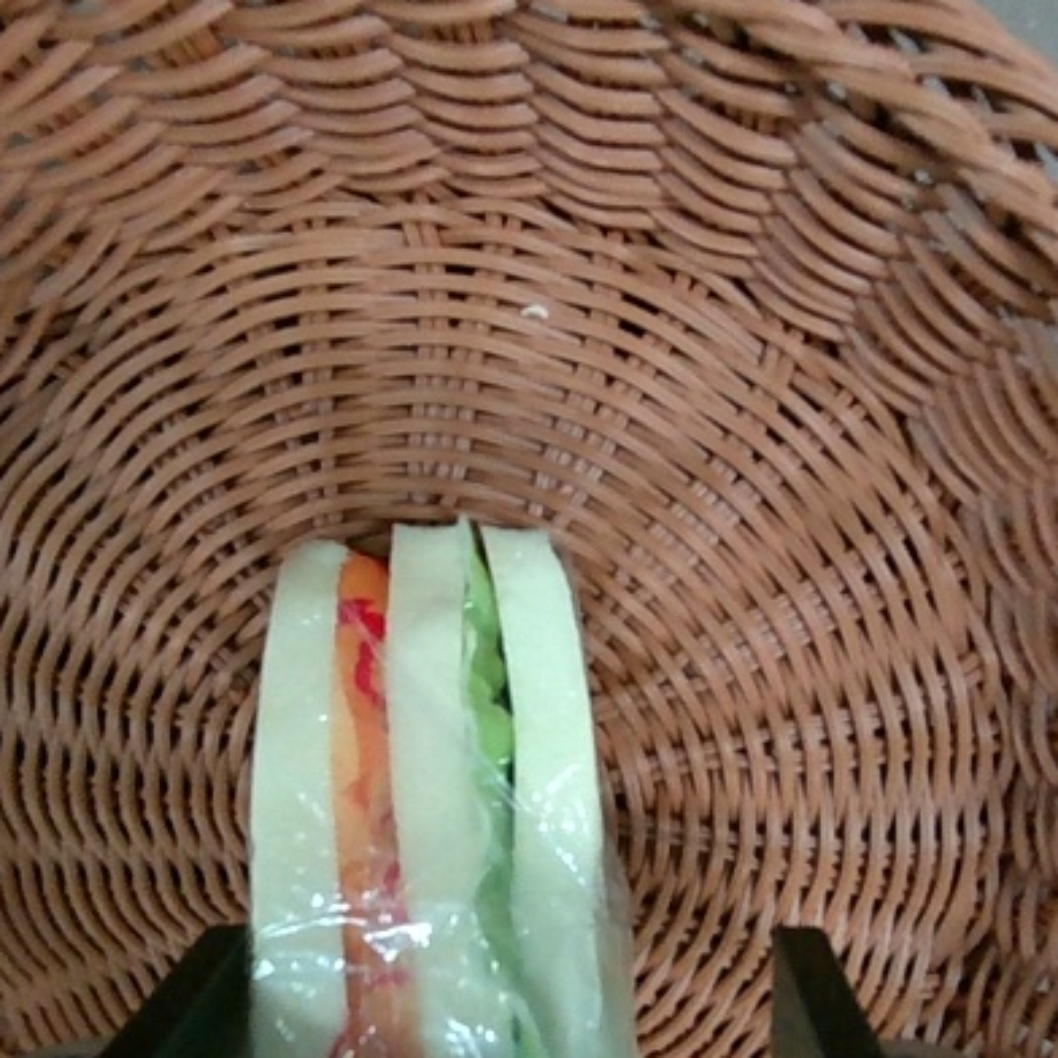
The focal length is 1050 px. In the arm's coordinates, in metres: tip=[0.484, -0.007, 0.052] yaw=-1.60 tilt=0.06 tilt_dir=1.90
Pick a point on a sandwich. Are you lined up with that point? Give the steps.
Sandwich: at (438, 883)
Where the gripper would land: (523, 959)
Gap right in the image ≈ -0.008 m
Gap up in the image ≈ 0.022 m
Image right, in the arm's axes = (cos(yaw), sin(yaw)) = (cos(-1.60), sin(-1.60)) = (-0.029, -1.000)
Image up, in the arm's axes = (-sin(yaw), cos(yaw)) = (1.000, -0.029)
Move = gap right · image right + gap up · image up = -0.008 · (-0.029, -1.000) + 0.022 · (1.000, -0.029) = (0.022, 0.007) m
Target = tip + move = (0.484, -0.007) + (0.022, 0.007) = (0.506, 0.000) m
Distance to move = √(0.022² + 0.007²) = 0.023 m
Lined up (within 0.02 m)? 0.023 ≥ 0.02, so no
